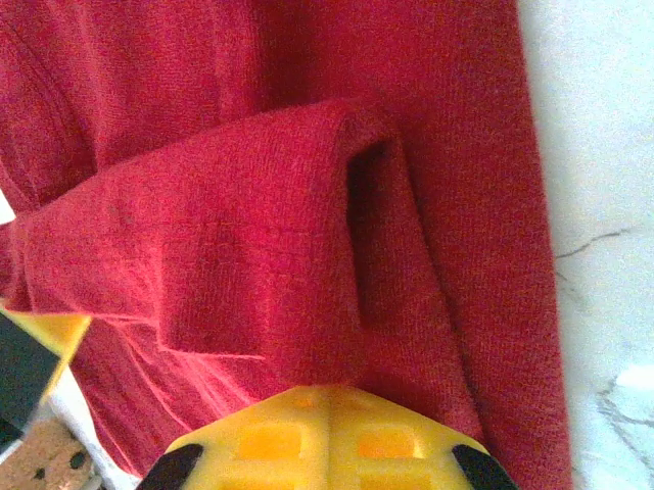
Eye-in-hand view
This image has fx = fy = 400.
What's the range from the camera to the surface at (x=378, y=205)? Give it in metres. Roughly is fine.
Approximately 0.07 m.

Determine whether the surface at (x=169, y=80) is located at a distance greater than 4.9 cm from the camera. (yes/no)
yes

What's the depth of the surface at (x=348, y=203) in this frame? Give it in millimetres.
Roughly 75 mm.

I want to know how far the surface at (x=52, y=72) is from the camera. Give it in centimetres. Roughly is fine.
That's 13 cm.

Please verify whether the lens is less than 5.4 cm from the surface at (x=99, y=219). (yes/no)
no

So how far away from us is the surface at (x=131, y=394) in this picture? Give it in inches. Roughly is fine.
9 in.

